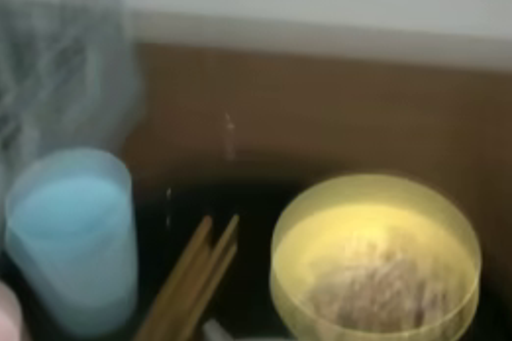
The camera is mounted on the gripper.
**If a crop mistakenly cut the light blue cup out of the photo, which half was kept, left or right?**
right

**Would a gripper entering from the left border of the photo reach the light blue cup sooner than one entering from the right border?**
yes

